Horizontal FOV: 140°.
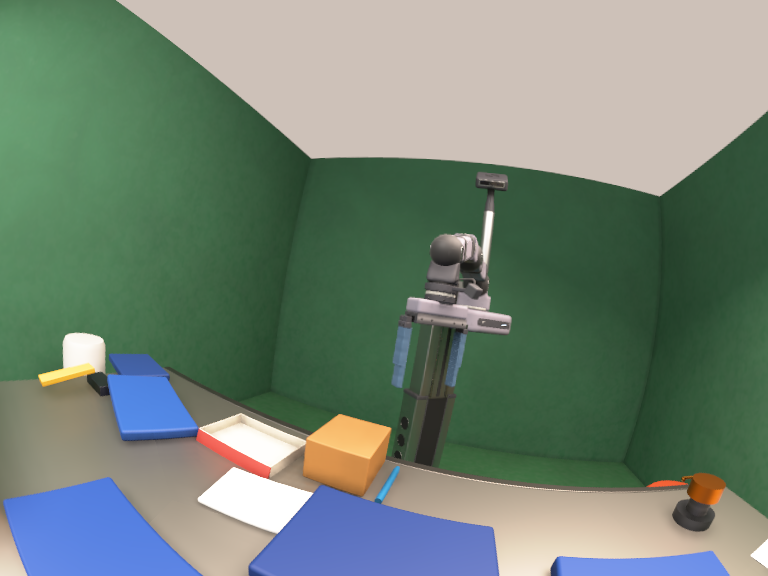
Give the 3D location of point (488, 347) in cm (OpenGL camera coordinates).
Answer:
(84.4, -48.0, -240.7)

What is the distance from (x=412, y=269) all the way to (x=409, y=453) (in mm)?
1673

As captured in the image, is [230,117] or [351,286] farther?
[351,286]

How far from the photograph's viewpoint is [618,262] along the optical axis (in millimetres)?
2131

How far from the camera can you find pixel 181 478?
433 mm

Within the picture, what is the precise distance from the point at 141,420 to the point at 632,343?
3059mm

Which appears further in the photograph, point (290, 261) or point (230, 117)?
point (290, 261)

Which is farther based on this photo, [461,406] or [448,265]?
[461,406]

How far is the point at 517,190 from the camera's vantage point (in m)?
2.431

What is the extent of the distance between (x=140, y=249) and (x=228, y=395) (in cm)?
145.7

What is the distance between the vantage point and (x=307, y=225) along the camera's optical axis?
297.0cm

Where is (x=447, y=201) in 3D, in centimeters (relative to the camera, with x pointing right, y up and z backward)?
(54.8, 74.6, -259.9)

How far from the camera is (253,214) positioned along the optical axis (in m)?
2.387

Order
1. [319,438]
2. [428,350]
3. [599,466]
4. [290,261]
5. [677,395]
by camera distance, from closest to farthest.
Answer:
[319,438] → [428,350] → [677,395] → [599,466] → [290,261]

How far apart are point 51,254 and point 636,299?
3.932 meters

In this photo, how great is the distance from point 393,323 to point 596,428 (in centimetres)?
203.8

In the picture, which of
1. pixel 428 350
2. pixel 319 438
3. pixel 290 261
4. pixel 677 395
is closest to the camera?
pixel 319 438

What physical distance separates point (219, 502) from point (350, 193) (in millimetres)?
2773

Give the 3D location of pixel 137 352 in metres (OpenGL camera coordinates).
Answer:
(-1.510, -0.395, -1.479)

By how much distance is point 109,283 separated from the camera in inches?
49.70

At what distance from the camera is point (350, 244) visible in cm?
282.0

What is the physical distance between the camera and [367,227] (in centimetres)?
278.7

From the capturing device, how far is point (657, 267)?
6.584 ft
